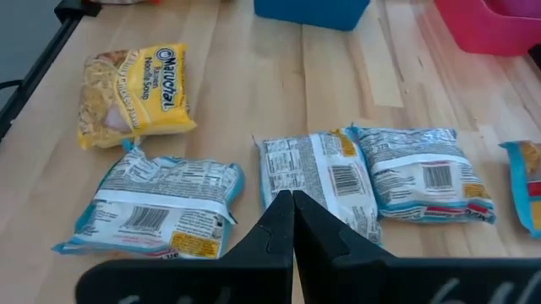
depth to the surface at [434, 234] (centimeters) = 27.9
distant one of the surface at [22, 29], the silver-blue packets seen at [317, 182] = surface at [22, 29]
distance from camera to the surface at [125, 170] (centimeters) = 25.0
farther object (the surface at [372, 20] | the surface at [24, 94]) = surface at [372, 20]
